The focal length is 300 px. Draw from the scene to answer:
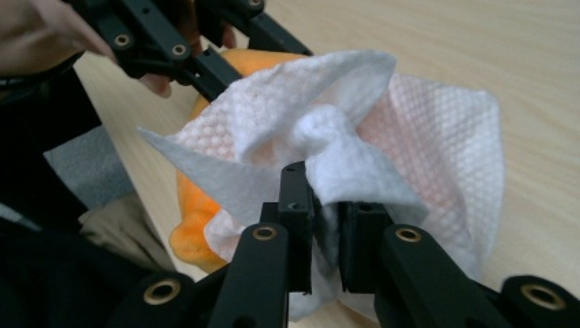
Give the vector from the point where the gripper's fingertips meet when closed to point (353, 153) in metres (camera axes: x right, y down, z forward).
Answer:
(0.010, -0.010, -0.025)

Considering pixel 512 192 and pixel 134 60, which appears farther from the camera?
pixel 512 192

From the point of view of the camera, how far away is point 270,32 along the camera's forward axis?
0.478ft

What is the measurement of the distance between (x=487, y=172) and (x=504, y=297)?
4.05 inches

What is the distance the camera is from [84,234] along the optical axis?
0.362 metres

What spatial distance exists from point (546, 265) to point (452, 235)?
3.21 inches

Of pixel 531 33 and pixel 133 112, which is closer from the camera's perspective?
pixel 531 33

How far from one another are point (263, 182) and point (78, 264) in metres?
0.271

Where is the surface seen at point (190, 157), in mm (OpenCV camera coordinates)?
(-31, -2, 94)

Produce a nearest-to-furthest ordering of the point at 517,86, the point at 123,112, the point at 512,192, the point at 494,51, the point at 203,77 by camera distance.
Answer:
1. the point at 203,77
2. the point at 512,192
3. the point at 517,86
4. the point at 494,51
5. the point at 123,112

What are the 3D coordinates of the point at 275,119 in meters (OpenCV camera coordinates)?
(-0.005, -0.015, 0.099)

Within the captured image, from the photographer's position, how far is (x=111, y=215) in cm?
35.8

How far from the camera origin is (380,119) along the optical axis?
129 mm

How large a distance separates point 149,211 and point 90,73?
290 mm

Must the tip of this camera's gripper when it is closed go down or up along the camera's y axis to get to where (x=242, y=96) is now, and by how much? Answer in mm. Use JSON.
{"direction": "up", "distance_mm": 30}

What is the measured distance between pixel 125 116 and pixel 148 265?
0.164 meters

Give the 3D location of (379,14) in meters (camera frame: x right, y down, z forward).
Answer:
(0.096, -0.159, 0.314)

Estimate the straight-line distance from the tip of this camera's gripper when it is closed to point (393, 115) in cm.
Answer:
5.2

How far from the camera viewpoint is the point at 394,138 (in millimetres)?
129

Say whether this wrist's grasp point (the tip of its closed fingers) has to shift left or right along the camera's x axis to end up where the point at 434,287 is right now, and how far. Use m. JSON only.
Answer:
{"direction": "right", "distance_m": 0.016}

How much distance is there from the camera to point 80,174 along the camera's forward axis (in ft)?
4.298

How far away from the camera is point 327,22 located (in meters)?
0.330

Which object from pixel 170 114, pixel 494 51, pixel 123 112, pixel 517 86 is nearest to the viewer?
pixel 517 86

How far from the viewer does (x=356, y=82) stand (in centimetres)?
10.8

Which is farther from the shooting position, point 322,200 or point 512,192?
point 512,192

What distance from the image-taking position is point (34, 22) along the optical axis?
202 millimetres

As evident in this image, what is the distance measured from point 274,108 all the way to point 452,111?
0.100 metres
